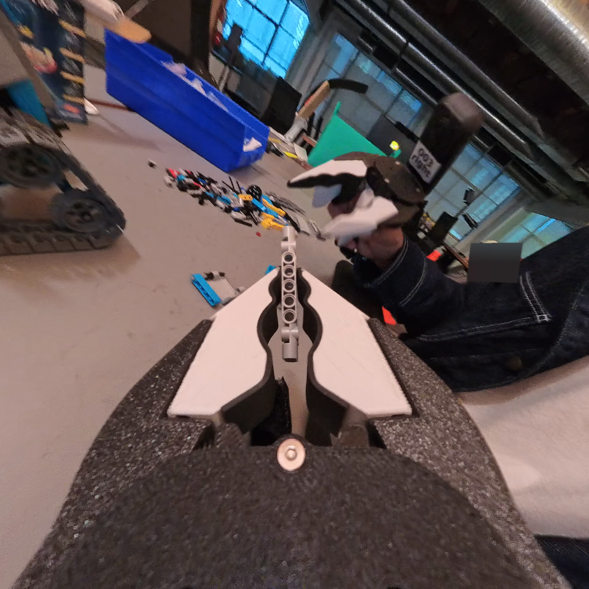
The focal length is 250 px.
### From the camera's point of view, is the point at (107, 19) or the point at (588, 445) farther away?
the point at (107, 19)

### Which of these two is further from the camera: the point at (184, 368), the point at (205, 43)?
the point at (205, 43)

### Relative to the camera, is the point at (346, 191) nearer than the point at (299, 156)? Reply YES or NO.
YES

